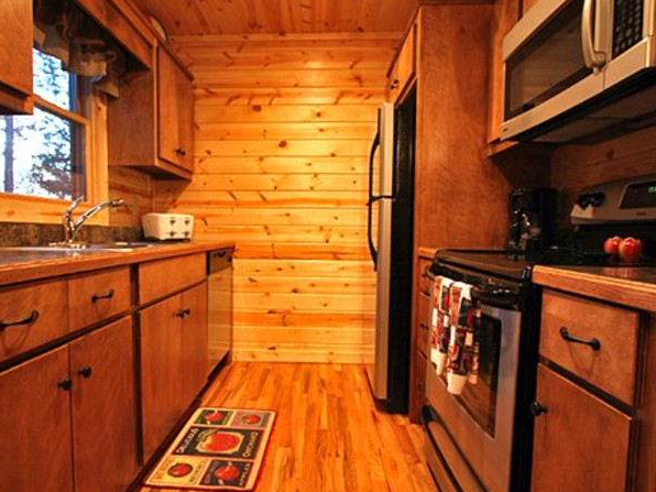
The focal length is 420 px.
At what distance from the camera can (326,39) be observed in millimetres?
3183

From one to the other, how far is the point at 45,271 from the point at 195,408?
5.29 feet

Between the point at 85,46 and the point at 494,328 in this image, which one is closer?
the point at 494,328

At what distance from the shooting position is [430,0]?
2.16m

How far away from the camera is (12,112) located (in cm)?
133

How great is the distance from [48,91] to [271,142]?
4.94ft

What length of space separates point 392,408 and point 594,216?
1412 mm

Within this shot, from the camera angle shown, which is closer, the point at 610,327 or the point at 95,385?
the point at 610,327

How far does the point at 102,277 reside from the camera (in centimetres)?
124

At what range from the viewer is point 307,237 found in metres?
3.21

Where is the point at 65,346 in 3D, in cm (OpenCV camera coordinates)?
(-70, 27, 104)

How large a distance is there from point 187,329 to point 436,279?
49.4 inches

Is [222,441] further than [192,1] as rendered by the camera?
No

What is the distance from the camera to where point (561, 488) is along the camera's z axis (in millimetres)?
951

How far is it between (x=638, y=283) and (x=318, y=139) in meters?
2.64

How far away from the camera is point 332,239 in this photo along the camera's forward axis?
321 centimetres

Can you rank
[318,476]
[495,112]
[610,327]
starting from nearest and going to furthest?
[610,327] → [318,476] → [495,112]

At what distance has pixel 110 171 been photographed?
2.52 metres

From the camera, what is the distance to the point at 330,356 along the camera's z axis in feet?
10.6

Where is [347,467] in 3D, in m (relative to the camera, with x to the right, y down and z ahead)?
(0.08, 0.96, 1.79)

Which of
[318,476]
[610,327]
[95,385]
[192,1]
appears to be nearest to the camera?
[610,327]

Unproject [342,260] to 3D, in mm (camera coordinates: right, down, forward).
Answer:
(105, 114, 3219)

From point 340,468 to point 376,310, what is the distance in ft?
2.90
